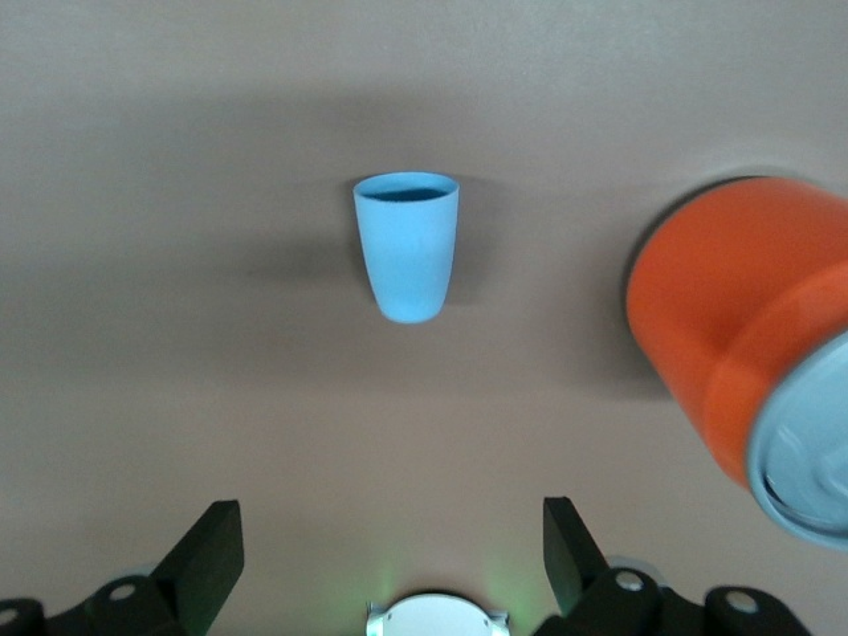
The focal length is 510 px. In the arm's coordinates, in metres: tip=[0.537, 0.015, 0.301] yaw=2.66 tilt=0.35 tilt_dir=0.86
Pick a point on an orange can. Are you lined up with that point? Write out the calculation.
Orange can: at (737, 285)
Where the gripper would land: (436, 255)
Gap right in the picture ≈ 0.185 m
Gap up in the picture ≈ 0.009 m, after correcting for the viewing angle (in raw pixels, the point is below the landing spot)
Picture right, in the arm's axes = (cos(yaw), sin(yaw)) = (cos(2.66), sin(2.66)) = (-0.886, 0.463)
Picture up, in the arm's axes = (-sin(yaw), cos(yaw)) = (-0.463, -0.886)
Move = gap right × picture right + gap up × picture up = 0.185 × (-0.886, 0.463) + 0.009 × (-0.463, -0.886) = (-0.168, 0.078) m
Target = tip + move = (0.537, 0.015) + (-0.168, 0.078) = (0.369, 0.093) m
Distance to move = √((-0.168)² + 0.078²) = 0.185 m
Lined up (within 0.02 m)? 0.185 ≥ 0.02, so no
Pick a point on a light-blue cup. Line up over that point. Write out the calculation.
Light-blue cup: at (407, 211)
Where the gripper would land: (436, 255)
Gap right in the picture ≈ -0.019 m
Gap up in the picture ≈ 0.036 m
Picture right, in the arm's axes = (cos(yaw), sin(yaw)) = (cos(2.66), sin(2.66)) = (-0.886, 0.463)
Picture up, in the arm's axes = (-sin(yaw), cos(yaw)) = (-0.463, -0.886)
Move = gap right × picture right + gap up × picture up = -0.019 × (-0.886, 0.463) + 0.036 × (-0.463, -0.886) = (0.000, -0.041) m
Target = tip + move = (0.537, 0.015) + (0.000, -0.041) = (0.537, -0.026) m
Distance to move = √(0.000² + (-0.041)²) = 0.041 m
Lined up before the move (within 0.02 m)? 0.041 ≥ 0.02, so no
